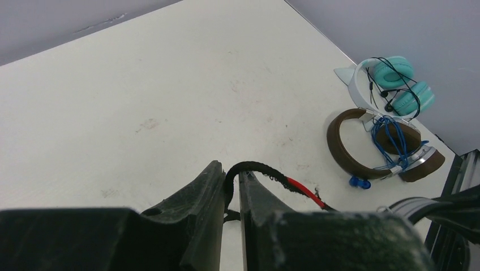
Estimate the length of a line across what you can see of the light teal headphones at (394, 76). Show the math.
True span ≈ 14.3 cm
Edges: (384, 58), (414, 110)
Span in the image = √((414 - 384)² + (110 - 58)²) = 60 px
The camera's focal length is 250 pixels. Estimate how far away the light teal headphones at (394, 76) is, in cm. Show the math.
Depth = focal length · true span / span in the image = 250 · 14.3 / 60 = 59.6 cm
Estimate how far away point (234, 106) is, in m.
0.463
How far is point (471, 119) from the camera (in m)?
0.589
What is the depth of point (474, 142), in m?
0.613
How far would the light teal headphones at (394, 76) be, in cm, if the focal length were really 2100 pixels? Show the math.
Depth = focal length · true span / span in the image = 2100 · 14.3 / 60 = 500.5 cm
